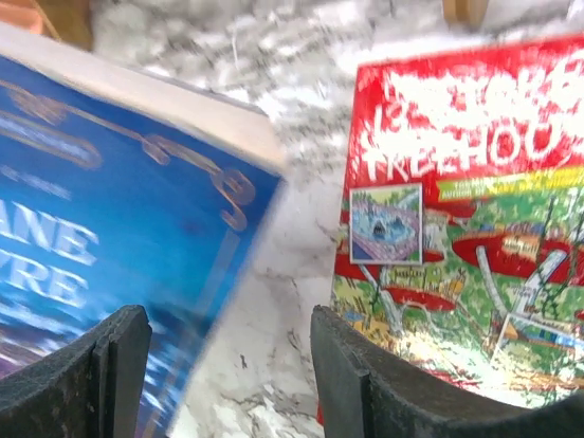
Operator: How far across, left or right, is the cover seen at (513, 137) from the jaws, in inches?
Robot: right 4.7 in
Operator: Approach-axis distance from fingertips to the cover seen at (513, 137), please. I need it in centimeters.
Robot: 7.9 cm
